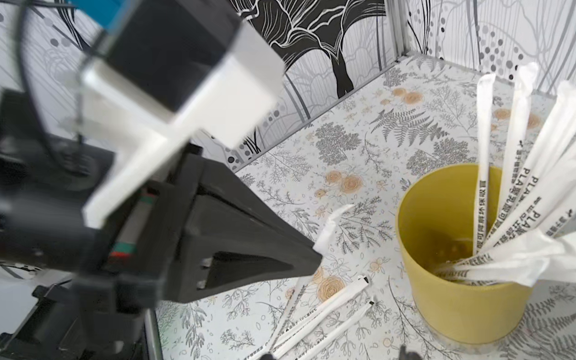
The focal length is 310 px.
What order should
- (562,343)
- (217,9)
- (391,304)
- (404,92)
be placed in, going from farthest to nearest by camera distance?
(404,92)
(391,304)
(562,343)
(217,9)

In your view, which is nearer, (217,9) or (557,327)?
(217,9)

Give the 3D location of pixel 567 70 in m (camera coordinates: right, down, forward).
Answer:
(0.464, -0.171, 0.448)

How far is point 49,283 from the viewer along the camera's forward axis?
378mm

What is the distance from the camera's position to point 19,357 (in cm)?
34.8

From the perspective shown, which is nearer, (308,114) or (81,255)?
(81,255)

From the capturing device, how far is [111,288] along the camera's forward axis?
121mm

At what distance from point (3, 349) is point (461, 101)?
0.697 m

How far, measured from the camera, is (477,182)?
26.5 cm

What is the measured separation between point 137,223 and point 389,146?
0.480 meters

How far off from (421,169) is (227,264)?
391 millimetres

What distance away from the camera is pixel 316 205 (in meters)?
0.517

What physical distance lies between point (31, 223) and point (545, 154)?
0.988ft

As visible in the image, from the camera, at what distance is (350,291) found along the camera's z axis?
38.3cm

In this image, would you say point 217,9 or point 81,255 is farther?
point 81,255

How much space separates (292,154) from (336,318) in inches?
13.34

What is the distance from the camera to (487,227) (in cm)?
27.1

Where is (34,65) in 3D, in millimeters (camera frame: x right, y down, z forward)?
(-378, -161, 548)

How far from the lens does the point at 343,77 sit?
77.0 centimetres

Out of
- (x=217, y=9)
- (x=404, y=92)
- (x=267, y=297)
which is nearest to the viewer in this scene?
(x=217, y=9)

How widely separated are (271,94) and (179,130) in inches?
1.30

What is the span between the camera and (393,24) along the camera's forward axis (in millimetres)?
751

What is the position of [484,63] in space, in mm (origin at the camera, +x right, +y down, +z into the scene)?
(406, -225, 587)
